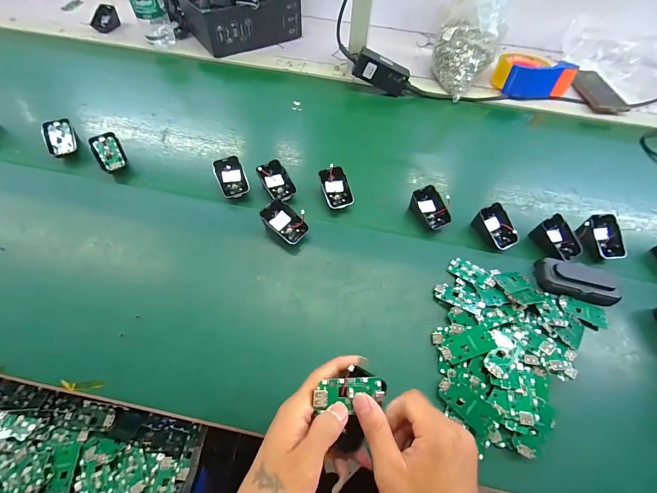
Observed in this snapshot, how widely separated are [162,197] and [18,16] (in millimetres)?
810

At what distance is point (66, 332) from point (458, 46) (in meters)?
0.852

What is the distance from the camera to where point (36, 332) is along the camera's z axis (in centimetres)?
39.3

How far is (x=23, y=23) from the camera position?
790 mm

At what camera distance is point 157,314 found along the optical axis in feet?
1.348

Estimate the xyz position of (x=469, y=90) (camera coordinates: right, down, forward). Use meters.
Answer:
(0.321, -0.355, 0.696)

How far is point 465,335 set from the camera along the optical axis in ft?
1.269

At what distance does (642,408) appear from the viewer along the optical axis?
0.379 meters

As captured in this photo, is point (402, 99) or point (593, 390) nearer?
point (593, 390)

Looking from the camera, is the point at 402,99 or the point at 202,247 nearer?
the point at 202,247

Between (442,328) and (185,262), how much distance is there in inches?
14.64

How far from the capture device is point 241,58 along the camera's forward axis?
2.427ft

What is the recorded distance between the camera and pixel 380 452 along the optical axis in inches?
9.42

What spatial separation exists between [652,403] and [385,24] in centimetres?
96.8

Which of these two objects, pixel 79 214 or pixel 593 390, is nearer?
pixel 593 390

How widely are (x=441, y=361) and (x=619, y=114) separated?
28.53 inches

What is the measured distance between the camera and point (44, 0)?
867 millimetres

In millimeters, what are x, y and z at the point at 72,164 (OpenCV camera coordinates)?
(-450, -144, 539)

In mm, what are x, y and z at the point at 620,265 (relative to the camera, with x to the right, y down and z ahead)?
(456, 30, 478)

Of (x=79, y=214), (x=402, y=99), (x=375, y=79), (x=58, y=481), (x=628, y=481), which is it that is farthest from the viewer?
(x=402, y=99)

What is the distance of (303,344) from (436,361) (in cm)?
17.2

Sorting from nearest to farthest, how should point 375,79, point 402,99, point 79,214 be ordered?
point 79,214 → point 375,79 → point 402,99

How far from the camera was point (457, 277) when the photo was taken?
1.446 feet
